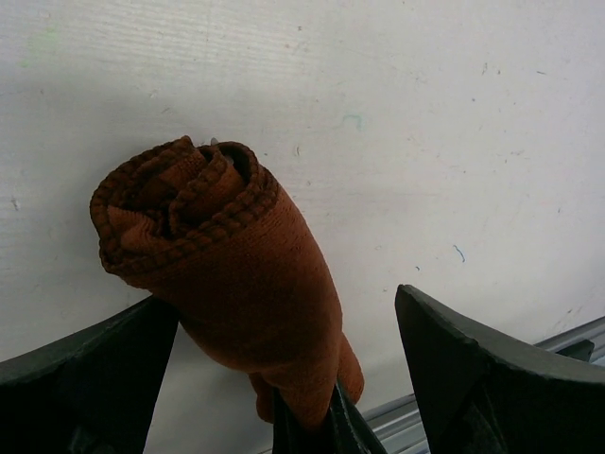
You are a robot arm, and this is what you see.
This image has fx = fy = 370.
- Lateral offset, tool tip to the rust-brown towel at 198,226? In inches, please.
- Left by 1 in
